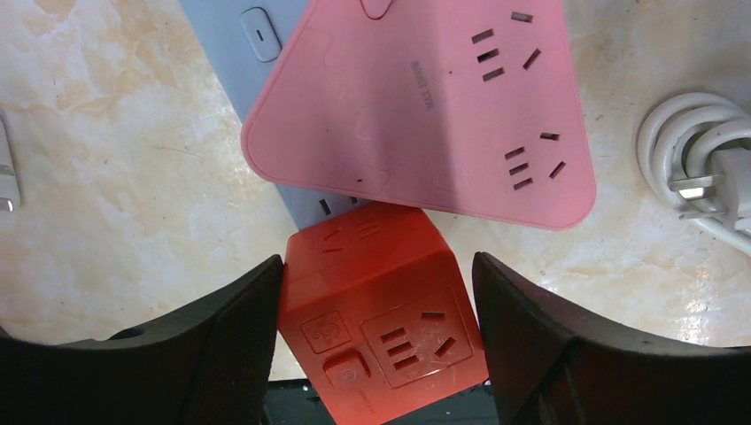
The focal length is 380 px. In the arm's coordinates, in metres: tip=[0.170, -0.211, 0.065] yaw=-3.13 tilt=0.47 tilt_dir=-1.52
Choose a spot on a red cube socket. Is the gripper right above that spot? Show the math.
Red cube socket: at (379, 329)
Where the gripper would land: (381, 262)
Offset right in the image ~ 0.000 m
Offset up in the image ~ -0.002 m
Image right, in the arm's axes = (cos(yaw), sin(yaw)) = (cos(-3.13), sin(-3.13)) = (-1.000, -0.012)
Image up, in the arm's axes = (-sin(yaw), cos(yaw)) = (0.012, -1.000)
Move = offset right * image right + offset up * image up = 0.000 * (-1.000, -0.012) + (-0.002) * (0.012, -1.000) = (0.000, 0.002) m
Target = tip + move = (0.170, -0.211) + (0.000, 0.002) = (0.170, -0.209) m
Length of the move = sqrt(0.000**2 + 0.002**2) = 0.002 m
Lined up (within 0.02 m)? 0.002 < 0.02, so yes
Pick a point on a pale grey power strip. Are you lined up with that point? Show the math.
Pale grey power strip: at (243, 28)
Where the gripper would land: (381, 262)
Offset right in the image ~ -0.049 m
Offset up in the image ~ 0.083 m
Image right, in the arm's axes = (cos(yaw), sin(yaw)) = (cos(-3.13), sin(-3.13)) = (-1.000, -0.012)
Image up, in the arm's axes = (-sin(yaw), cos(yaw)) = (0.012, -1.000)
Move = offset right * image right + offset up * image up = -0.049 * (-1.000, -0.012) + 0.083 * (0.012, -1.000) = (0.050, -0.082) m
Target = tip + move = (0.170, -0.211) + (0.050, -0.082) = (0.220, -0.293) m
Length of the move = sqrt(0.050**2 + (-0.082)**2) = 0.096 m
Lined up (within 0.02 m)? 0.096 >= 0.02, so no
